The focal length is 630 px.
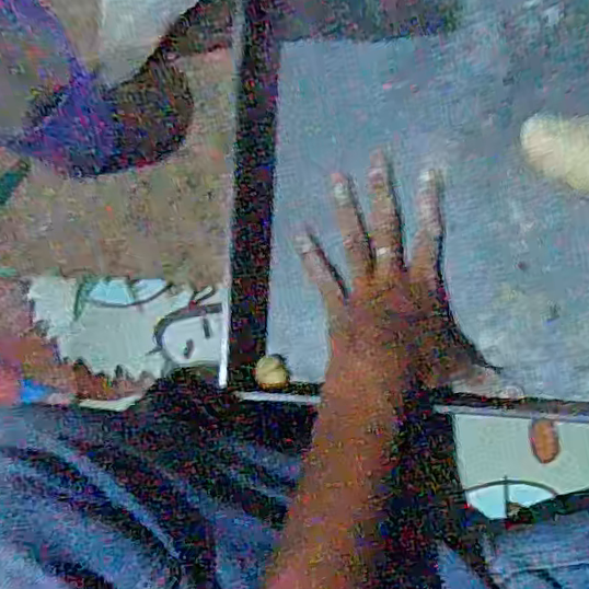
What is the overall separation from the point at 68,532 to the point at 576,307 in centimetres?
35.3

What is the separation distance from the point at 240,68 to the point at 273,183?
3.03 inches

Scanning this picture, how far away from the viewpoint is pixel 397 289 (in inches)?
16.98

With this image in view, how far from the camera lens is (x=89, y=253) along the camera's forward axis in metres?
0.450

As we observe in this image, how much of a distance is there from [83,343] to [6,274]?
0.075 m

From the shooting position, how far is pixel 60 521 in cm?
26.0

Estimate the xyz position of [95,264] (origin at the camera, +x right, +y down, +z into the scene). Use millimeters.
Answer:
(-137, -19, 448)

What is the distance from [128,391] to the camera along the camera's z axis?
43.1cm

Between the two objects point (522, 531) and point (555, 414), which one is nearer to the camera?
point (522, 531)

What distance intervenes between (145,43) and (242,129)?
85mm

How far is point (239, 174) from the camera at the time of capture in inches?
17.78

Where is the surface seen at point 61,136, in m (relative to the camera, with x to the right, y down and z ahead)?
(-0.160, -0.106, 0.460)

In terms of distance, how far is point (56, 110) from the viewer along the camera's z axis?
461 millimetres

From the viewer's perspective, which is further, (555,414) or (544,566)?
(555,414)

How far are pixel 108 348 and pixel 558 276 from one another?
314 mm

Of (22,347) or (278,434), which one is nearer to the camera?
(278,434)

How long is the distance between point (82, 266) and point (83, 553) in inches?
9.28

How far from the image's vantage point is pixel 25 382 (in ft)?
1.416

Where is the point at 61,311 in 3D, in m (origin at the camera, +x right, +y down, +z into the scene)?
(-0.160, 0.013, 0.442)

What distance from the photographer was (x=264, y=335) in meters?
0.438

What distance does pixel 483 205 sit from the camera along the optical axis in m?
0.446
